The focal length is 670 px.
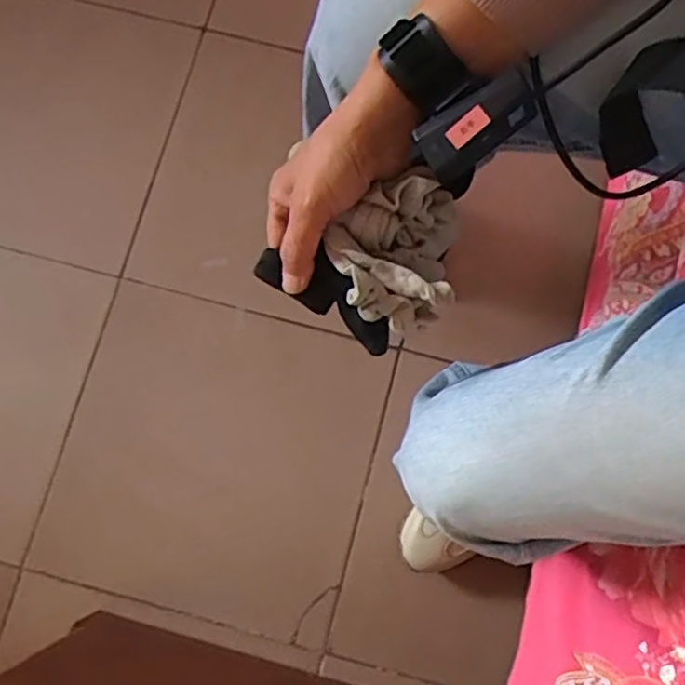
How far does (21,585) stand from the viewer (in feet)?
2.712

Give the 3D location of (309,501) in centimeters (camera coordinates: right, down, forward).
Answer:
(-4.5, 21.7, 91.5)

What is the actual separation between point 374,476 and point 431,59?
23.28 inches

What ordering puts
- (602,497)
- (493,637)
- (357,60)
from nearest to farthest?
1. (602,497)
2. (357,60)
3. (493,637)

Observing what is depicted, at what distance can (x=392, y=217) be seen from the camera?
0.416 meters

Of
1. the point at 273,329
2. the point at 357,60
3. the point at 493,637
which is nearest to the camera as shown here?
the point at 357,60

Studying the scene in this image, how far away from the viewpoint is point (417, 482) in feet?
1.372

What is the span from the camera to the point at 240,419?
3.046 feet

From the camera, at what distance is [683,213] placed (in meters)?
0.624

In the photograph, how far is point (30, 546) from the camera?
0.844 meters

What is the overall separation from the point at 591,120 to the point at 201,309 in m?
0.597

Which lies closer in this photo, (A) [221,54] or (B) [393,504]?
(B) [393,504]

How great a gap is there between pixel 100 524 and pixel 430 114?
0.705 m

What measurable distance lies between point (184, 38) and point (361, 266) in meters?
0.757

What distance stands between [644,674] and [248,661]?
19.57 inches

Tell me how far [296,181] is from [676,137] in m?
0.240

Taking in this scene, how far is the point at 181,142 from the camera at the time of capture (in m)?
0.946

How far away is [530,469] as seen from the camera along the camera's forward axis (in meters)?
0.378

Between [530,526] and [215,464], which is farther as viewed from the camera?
[215,464]

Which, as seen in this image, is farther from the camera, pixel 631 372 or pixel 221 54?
pixel 221 54

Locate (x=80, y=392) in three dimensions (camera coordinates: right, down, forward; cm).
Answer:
(-35.0, 6.7, 89.4)

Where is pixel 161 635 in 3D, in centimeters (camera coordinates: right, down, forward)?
(-22.0, 35.5, 81.2)

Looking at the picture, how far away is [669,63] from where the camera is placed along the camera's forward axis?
0.369 m
